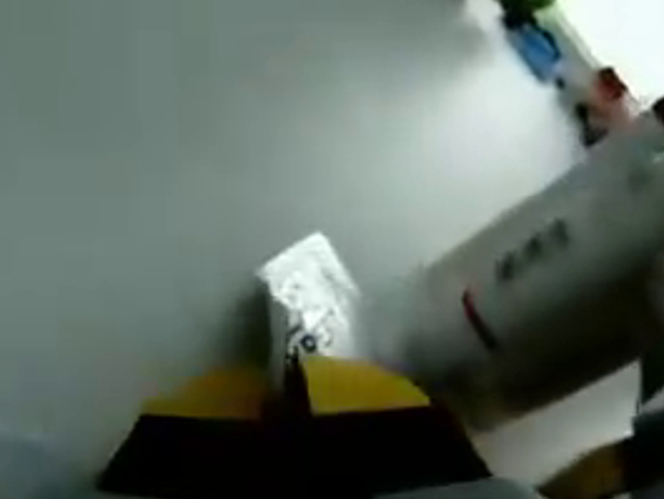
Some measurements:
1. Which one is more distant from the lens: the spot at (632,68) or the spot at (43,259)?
The spot at (632,68)
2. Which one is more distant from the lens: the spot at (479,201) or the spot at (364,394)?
The spot at (479,201)
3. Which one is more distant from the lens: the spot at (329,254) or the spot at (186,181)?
The spot at (329,254)
